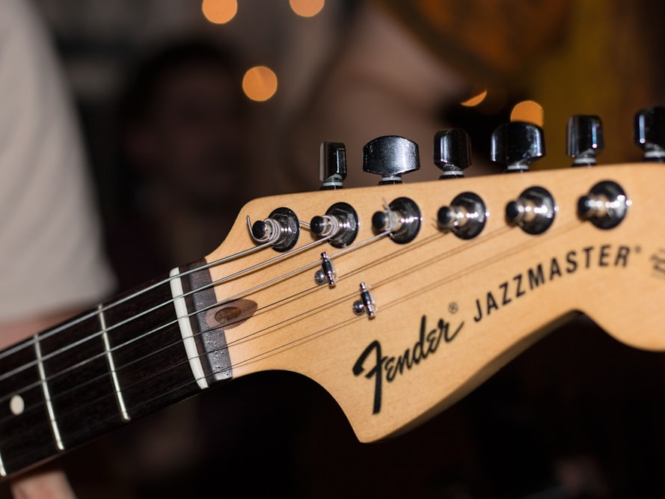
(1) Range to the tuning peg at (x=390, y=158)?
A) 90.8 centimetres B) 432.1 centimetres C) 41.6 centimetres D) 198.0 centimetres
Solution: C
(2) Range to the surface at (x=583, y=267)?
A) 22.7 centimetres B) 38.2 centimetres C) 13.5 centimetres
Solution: B
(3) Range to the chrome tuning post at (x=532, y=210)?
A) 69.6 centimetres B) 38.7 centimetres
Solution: B
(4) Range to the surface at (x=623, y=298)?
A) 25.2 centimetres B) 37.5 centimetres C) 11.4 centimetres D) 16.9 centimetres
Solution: B
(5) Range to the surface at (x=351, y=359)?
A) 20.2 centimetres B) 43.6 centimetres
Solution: B
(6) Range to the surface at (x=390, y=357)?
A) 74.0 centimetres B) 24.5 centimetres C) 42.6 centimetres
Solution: C
